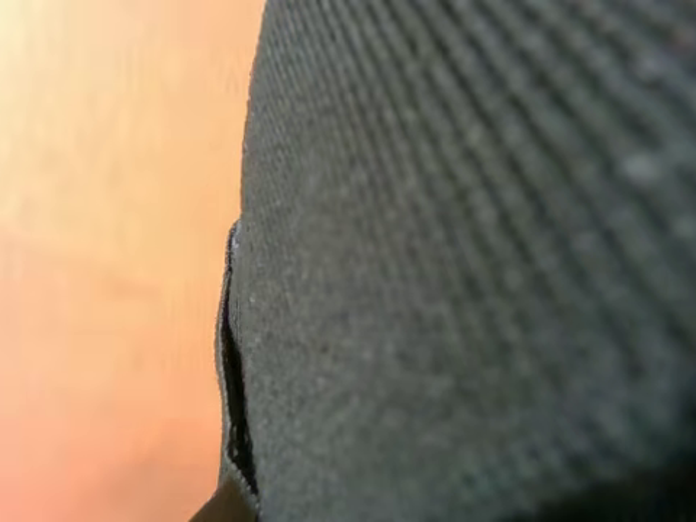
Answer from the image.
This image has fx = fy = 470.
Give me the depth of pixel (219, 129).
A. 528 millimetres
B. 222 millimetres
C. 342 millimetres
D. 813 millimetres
C
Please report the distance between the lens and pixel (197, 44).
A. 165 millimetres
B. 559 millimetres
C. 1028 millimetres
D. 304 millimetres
D
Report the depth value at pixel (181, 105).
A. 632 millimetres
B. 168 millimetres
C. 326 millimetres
C
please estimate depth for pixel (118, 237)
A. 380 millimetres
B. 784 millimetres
A
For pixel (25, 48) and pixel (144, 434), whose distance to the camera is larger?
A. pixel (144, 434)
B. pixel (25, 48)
A
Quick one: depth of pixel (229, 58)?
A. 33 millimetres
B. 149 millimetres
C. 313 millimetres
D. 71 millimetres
C
